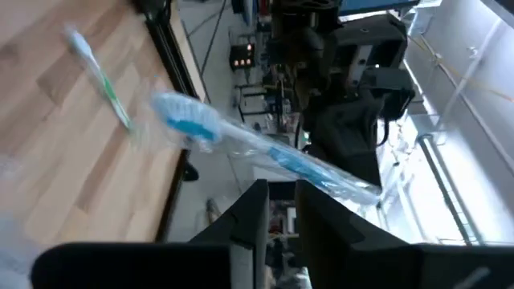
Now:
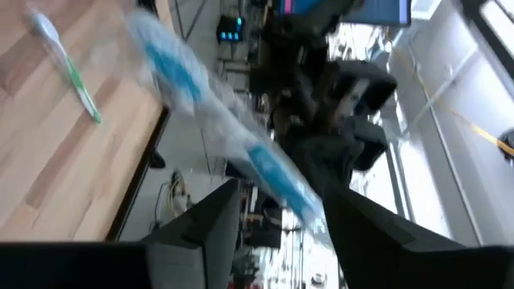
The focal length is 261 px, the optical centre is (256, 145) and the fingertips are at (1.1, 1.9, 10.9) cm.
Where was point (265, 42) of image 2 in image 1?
[276, 17]
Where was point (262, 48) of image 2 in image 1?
[271, 22]
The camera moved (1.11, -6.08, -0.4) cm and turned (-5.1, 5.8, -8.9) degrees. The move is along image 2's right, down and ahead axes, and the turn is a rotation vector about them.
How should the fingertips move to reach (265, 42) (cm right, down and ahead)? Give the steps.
Same point in image 1: (276, 17)
Lens distortion: small
Corrected for the turn = (276, 17) rotated by (5.1, -5.8, 8.9) degrees = (272, -9)
Disparity in y = -9 − 42 = -51 px
Pixels from centre = -9 − 145 = -154 px
Depth = (focal length × move down − pixels from centre × move ahead) / disparity = (261 × (-6.08) − (-154) × (-0.4)) / (-51) = (-1586.88 − 61.6) / (-51) = -1648.48 / (-51) = 32.3 cm
Right of the camera = (x − centre x) × depth / focal length = (265 − 256) × 32.3 / 261 = 1.1 cm
Down from the camera = (y − centre y) × depth / focal length = (42 − 145) × 32.3 / 261 = -12.7 cm
Offset = (right, down, depth) − fingertips = (1.1, -12.7, 32.3) − (1.1, 1.9, 10.9) = (0.0, -14.6, 21.4) cm
Would the fingertips close on that exact spot? no
